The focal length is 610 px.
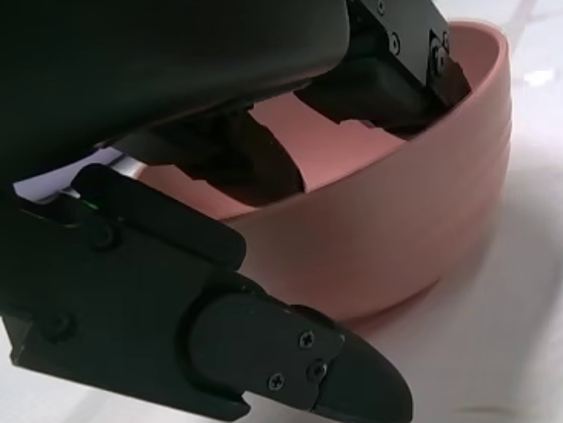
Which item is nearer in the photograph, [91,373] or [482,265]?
[91,373]

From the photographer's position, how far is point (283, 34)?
7.6cm

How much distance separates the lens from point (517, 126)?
25.1cm

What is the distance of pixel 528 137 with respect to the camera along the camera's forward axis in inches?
9.39

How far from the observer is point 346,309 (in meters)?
0.163

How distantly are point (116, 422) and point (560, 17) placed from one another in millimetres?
317

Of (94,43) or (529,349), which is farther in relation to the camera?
(529,349)

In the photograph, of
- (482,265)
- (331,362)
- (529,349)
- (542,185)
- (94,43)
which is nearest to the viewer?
(94,43)

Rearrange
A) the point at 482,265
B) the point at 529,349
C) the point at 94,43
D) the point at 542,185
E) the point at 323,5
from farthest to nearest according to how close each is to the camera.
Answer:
1. the point at 542,185
2. the point at 482,265
3. the point at 529,349
4. the point at 323,5
5. the point at 94,43

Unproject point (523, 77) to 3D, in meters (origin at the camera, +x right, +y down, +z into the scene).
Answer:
(0.121, -0.067, 0.293)

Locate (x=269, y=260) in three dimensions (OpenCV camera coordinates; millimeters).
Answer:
(-2, 12, 150)

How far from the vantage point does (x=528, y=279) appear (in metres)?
0.168

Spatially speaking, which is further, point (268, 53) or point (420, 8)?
point (420, 8)

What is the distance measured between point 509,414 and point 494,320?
3.3 cm

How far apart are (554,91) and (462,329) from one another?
0.152m

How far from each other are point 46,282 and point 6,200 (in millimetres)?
12

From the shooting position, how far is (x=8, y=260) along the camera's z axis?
85 mm

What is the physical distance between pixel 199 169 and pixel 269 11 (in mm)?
79

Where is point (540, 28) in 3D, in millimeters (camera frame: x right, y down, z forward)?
(152, -108, 342)

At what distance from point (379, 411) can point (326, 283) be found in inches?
1.61

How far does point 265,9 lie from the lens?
0.074 metres

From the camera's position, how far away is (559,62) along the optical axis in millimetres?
289

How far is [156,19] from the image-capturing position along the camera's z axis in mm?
64
